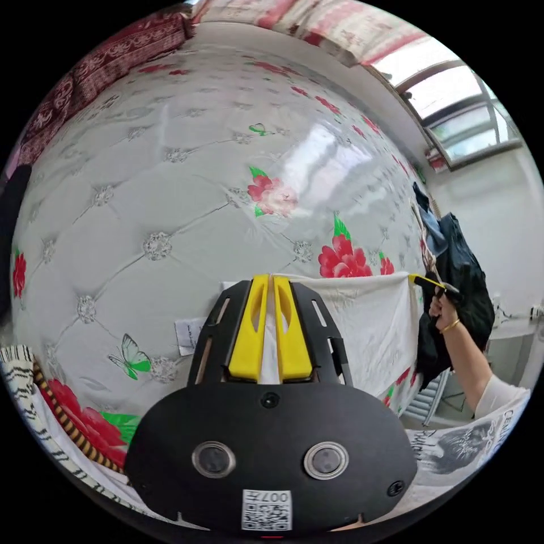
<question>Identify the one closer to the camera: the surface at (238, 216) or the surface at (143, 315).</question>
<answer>the surface at (143, 315)</answer>
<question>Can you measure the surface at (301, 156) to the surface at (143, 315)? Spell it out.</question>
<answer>thirty-five centimetres</answer>
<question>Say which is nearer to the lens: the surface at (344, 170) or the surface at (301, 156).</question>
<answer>the surface at (301, 156)</answer>
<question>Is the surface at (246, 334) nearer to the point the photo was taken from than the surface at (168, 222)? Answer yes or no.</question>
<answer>yes</answer>
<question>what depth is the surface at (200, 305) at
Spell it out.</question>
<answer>fifteen centimetres</answer>
